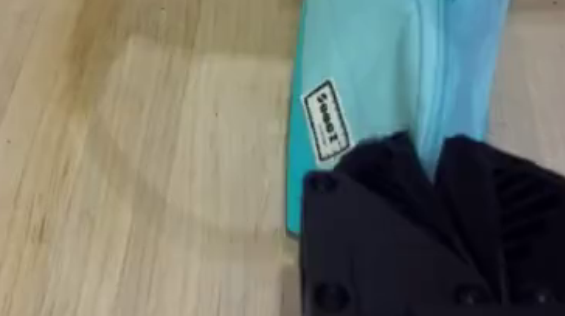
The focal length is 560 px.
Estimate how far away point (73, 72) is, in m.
0.31
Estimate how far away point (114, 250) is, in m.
0.26
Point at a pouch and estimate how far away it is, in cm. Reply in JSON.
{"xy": [398, 24], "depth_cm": 22.1}
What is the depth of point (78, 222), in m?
0.26
